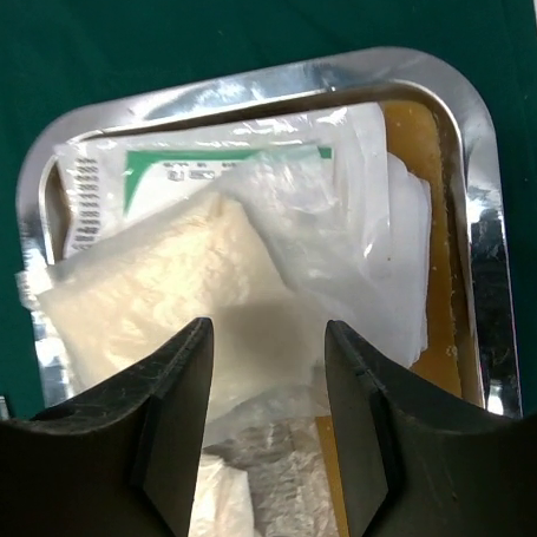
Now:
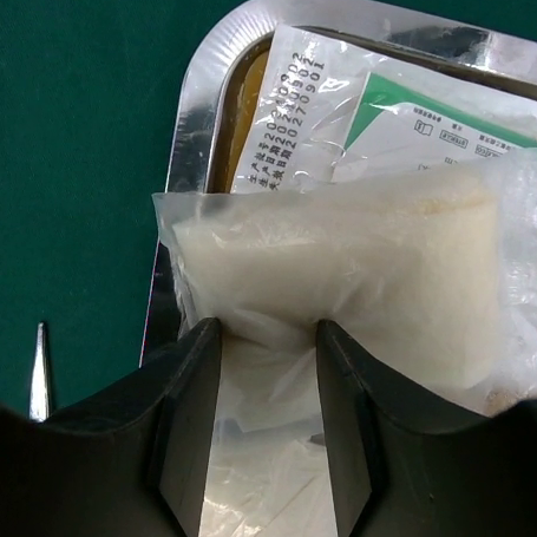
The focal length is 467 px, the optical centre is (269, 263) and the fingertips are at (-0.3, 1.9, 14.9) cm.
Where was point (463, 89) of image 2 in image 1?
[196, 134]
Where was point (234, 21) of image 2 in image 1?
[33, 155]
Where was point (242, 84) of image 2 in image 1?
[59, 193]
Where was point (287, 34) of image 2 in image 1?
[67, 148]
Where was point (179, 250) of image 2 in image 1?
[44, 311]
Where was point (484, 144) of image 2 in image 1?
[227, 169]
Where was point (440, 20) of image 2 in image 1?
[166, 92]
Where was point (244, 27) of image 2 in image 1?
[41, 156]
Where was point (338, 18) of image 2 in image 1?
[96, 123]
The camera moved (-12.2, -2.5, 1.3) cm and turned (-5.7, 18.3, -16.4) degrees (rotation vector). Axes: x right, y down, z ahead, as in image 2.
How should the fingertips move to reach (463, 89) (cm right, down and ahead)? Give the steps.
In image 1: (196, 134)
Lens distortion: small
Corrected for the turn = (196, 134) rotated by (5.7, -18.3, 16.4) degrees = (80, 26)
Shift in x = 80 - 463 = -383 px
Pixels from centre = 80 - 269 = -189 px
Depth = (focal length · move right - pixels from centre · move ahead) / shift = (467 · (-12.2) - (-189) · 1.3) / (-383) = (-5697.4 - (-245.7)) / (-383) = -5451.7 / (-383) = 14.2 cm
Right of the camera = (x - centre x) · depth / focal length = (463 - 269) · 14.2 / 467 = 5.9 cm
Down from the camera = (y - centre y) · depth / focal length = (89 - 263) · 14.2 / 467 = -5.3 cm
Offset = (right, down, depth) - fingertips = (5.9, -5.3, 14.2) - (-0.3, 1.9, 14.9) = (6.2, -7.2, -0.7) cm
Between the fingers? no
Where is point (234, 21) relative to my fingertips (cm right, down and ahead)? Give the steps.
In image 1: (33, 155)
Lens distortion: small
Corrected for the turn = (33, 155) rotated by (5.7, -18.3, 16.4) degrees = (-148, -37)
Shift in x = -148 - 234 = -382 px
Pixels from centre = -148 - 269 = -417 px
Depth = (focal length · move right - pixels from centre · move ahead) / shift = (467 · (-12.2) - (-417) · 1.3) / (-382) = (-5697.4 - (-542.1)) / (-382) = -5155.3 / (-382) = 13.5 cm
Right of the camera = (x - centre x) · depth / focal length = (234 - 269) · 13.5 / 467 = -1.0 cm
Down from the camera = (y - centre y) · depth / focal length = (21 - 263) · 13.5 / 467 = -7.0 cm
Offset = (right, down, depth) - fingertips = (-1.0, -7.0, 13.5) - (-0.3, 1.9, 14.9) = (-0.7, -8.9, -1.4) cm
Between the fingers? no
